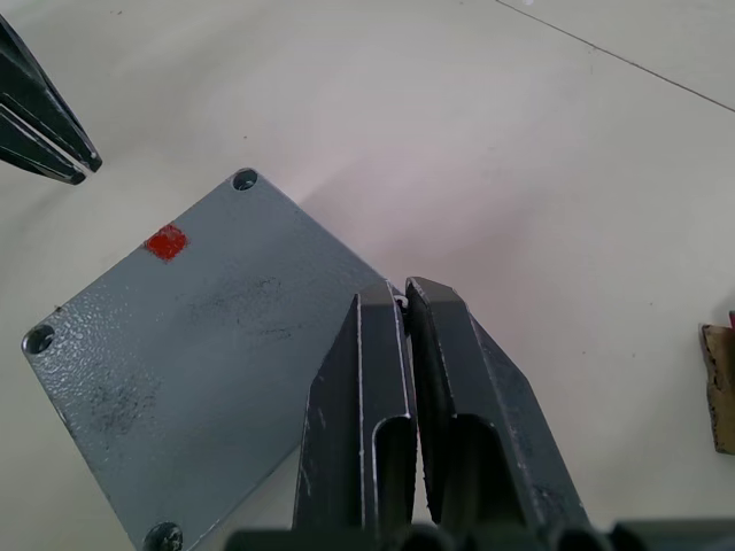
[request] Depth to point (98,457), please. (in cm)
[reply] 9.9 centimetres
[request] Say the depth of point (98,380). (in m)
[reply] 0.108 metres
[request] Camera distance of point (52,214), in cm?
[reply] 20.8 centimetres
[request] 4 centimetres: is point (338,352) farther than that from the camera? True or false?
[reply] True
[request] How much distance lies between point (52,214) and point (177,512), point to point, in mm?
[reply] 177 millimetres
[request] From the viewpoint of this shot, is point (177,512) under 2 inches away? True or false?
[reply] False
